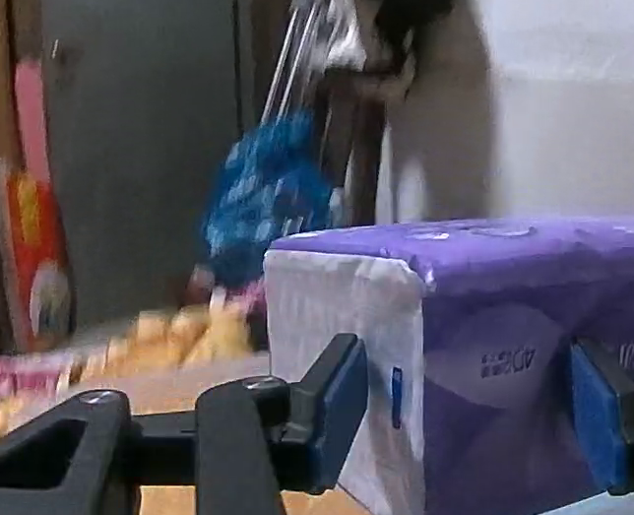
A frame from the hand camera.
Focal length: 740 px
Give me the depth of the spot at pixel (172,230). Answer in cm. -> Close to 272.7 centimeters.
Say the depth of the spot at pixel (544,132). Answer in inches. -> 47.3 inches or so.
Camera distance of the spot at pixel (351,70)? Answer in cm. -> 151.5 centimeters, roughly.
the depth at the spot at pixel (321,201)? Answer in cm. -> The camera is 168.1 centimeters from the spot at pixel (321,201).
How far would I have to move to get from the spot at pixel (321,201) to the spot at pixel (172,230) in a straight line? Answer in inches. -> I get 46.6 inches.
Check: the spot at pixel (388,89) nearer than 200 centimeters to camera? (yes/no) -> yes
